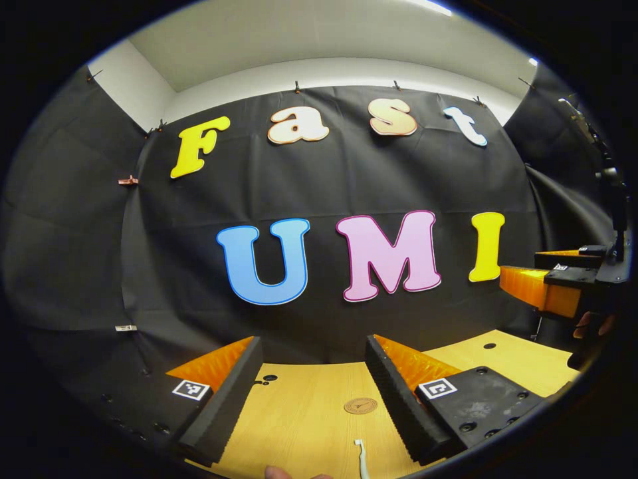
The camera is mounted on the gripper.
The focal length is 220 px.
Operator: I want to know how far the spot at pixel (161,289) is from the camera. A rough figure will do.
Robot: Somewhere near 66 cm.
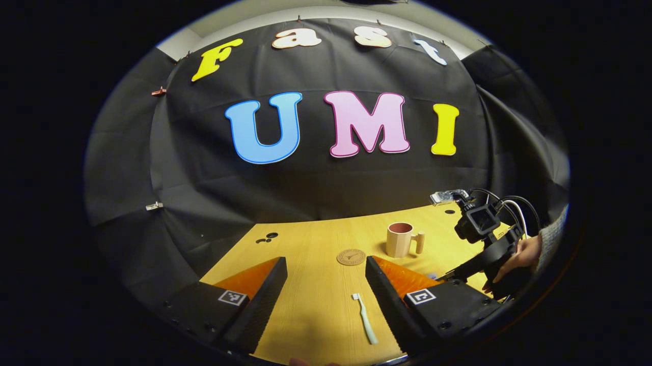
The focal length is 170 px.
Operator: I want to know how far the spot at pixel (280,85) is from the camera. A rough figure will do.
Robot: Somewhere near 52 cm.
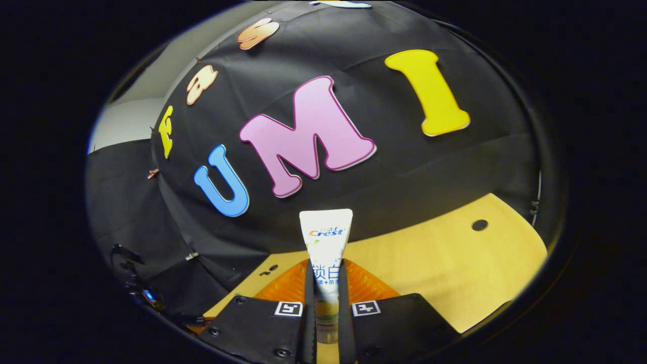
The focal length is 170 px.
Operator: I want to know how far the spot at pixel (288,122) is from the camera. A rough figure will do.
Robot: Somewhere near 43 cm.
